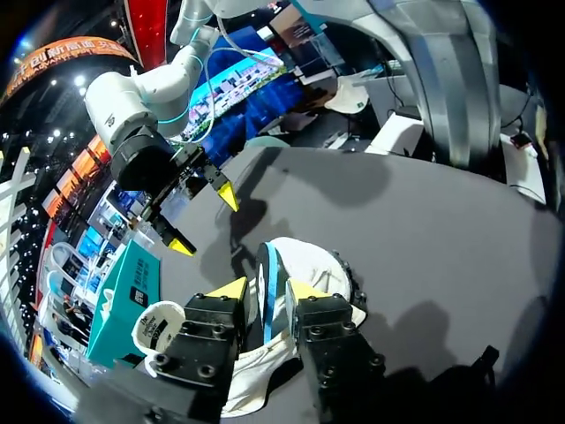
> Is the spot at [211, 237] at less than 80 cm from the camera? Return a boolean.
True
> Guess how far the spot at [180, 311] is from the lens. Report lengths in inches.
5.1 in.
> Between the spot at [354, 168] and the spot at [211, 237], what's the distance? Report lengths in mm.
386 mm
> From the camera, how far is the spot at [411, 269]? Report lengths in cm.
It's 16.2 cm away.
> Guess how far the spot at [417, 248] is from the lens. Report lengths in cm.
17.2 cm from the camera.
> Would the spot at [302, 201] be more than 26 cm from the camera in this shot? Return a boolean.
True
